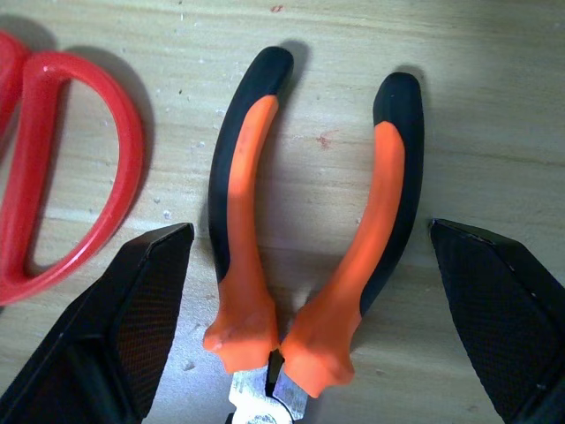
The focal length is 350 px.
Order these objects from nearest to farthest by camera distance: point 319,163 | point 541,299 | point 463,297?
point 541,299 → point 463,297 → point 319,163

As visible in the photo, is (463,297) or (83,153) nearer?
(463,297)

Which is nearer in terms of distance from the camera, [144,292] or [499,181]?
[144,292]

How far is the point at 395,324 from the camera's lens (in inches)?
4.05

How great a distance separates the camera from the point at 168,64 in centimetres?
11.2

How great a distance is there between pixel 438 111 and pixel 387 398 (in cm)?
8.8

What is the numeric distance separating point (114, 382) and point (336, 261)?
67 mm

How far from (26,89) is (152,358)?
9.2 cm

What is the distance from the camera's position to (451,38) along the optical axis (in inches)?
4.12

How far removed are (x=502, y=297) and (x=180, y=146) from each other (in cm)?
9.5

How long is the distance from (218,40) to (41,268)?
9.4 cm

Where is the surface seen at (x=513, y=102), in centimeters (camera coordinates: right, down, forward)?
(7.0, -3.2, 10.3)

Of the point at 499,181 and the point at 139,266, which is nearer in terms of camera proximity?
the point at 139,266

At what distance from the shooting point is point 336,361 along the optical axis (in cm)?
8.9

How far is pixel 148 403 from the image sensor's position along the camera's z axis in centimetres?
7.1

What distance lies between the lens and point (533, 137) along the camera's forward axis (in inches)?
4.04

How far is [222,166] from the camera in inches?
3.88

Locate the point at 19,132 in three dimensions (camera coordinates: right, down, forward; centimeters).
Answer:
(-8.1, -2.4, 10.7)

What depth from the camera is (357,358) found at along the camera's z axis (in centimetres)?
10.4

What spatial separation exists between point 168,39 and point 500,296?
0.118 m

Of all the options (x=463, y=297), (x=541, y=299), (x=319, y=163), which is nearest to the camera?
(x=541, y=299)

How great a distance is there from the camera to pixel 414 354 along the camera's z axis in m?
0.102

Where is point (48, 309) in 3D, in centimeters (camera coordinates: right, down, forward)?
(-7.4, 3.2, 11.0)
